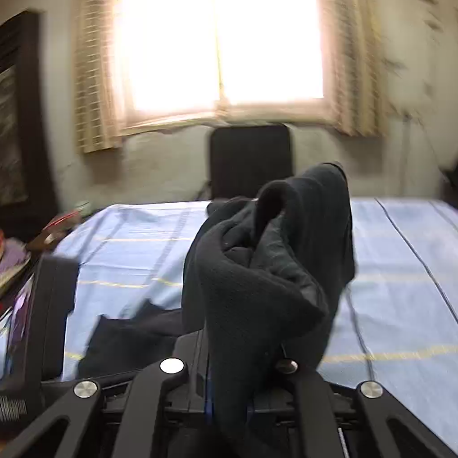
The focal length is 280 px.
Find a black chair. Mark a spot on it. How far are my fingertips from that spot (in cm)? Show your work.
Where the fingertips would meet: at (229, 320), depth ≈ 12.9 cm
Black chair: at (250, 158), depth ≈ 134.8 cm
Ahead = object depth - fingertip depth = 134.8 - 12.9 = 121.9 cm
Right of the fingertips ≈ 11.6 cm
Down from the fingertips ≈ -46.4 cm
Distance = √(ahead² + right² + down²) = √(121.9² + 11.6² + (-46.4)²) = 130.9 cm
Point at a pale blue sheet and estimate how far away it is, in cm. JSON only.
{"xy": [433, 283], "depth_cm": 36.7}
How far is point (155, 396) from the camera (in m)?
0.06
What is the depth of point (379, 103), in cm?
102.8
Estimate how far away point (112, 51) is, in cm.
113.6
